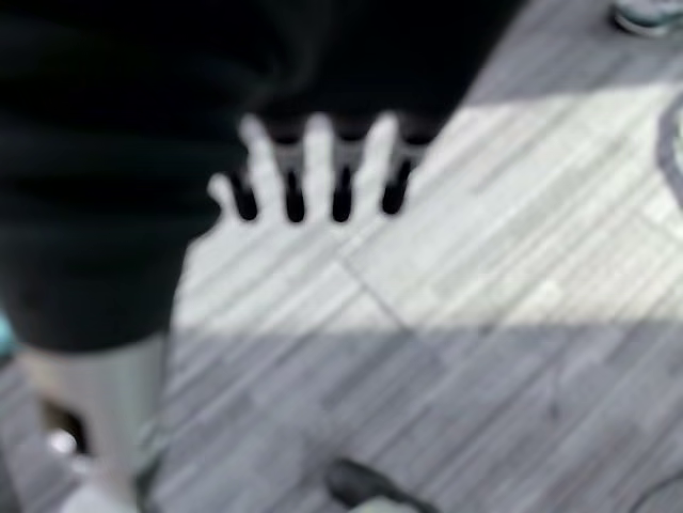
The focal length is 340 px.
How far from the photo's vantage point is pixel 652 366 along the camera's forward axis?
18.92 inches

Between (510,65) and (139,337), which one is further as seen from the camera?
(510,65)

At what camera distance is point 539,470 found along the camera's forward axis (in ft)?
1.491

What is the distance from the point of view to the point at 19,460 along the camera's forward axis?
0.528 metres

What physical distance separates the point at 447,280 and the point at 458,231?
96mm

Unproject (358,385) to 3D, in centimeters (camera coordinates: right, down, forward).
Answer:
(5.1, 17.5, 52.4)

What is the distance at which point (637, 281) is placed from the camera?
1.724ft

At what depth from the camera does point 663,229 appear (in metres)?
0.549

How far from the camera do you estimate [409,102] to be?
0.310 ft

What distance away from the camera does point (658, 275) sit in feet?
1.721

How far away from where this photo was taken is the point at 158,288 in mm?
123

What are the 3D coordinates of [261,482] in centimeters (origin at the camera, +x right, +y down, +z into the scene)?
(-9.2, 30.5, 49.3)

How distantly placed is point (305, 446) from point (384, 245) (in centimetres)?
35.1

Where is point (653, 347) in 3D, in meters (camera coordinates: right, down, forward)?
(0.479, 0.110, 0.489)

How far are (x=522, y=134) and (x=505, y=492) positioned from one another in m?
0.610

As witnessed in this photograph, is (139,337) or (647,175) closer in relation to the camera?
(139,337)

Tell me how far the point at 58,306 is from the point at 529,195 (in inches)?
26.97

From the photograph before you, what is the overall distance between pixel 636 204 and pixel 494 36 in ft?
2.216

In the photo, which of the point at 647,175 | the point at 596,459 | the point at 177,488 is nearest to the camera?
the point at 596,459

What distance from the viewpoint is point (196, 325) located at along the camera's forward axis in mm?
594

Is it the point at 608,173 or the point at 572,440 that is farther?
the point at 608,173

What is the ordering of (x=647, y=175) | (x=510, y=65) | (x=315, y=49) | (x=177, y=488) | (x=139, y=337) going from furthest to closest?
(x=510, y=65) > (x=647, y=175) > (x=177, y=488) > (x=139, y=337) > (x=315, y=49)

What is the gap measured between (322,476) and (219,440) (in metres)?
0.166
